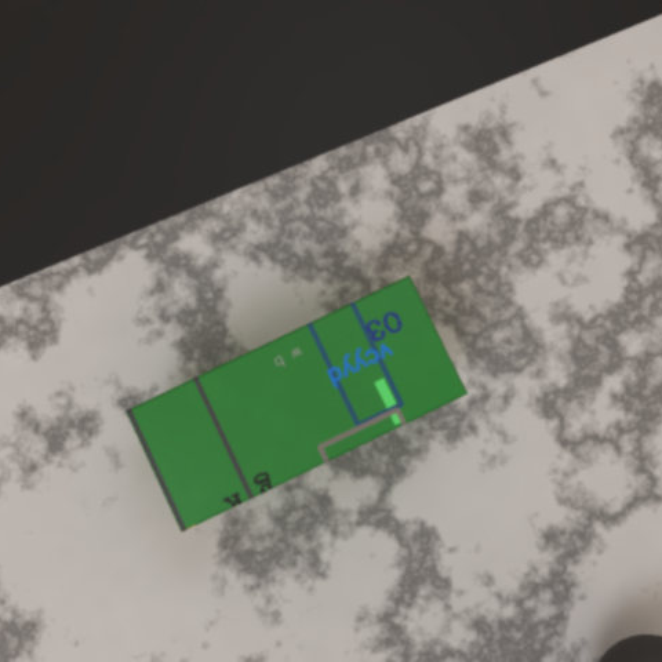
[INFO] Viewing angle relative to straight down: 5 degrees
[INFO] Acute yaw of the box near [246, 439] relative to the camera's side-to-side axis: 26 degrees
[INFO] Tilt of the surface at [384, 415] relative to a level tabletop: 0 degrees
